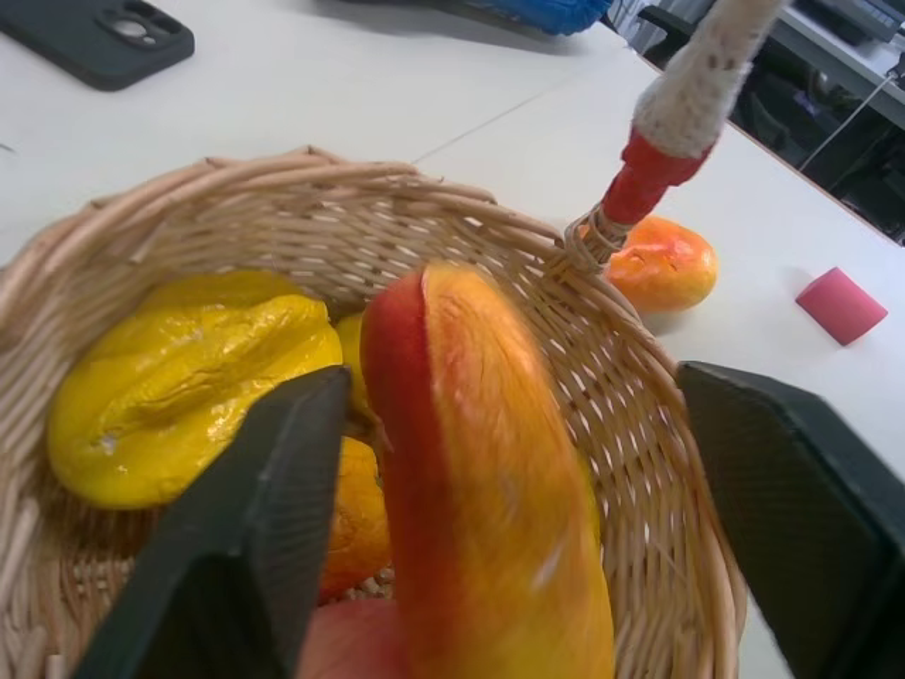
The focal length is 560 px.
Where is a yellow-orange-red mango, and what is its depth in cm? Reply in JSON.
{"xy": [495, 531], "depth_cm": 10.5}
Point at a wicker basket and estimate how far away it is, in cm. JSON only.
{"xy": [325, 219], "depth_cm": 19.8}
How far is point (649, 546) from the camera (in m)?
0.19
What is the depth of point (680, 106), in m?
0.15
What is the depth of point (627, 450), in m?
0.21
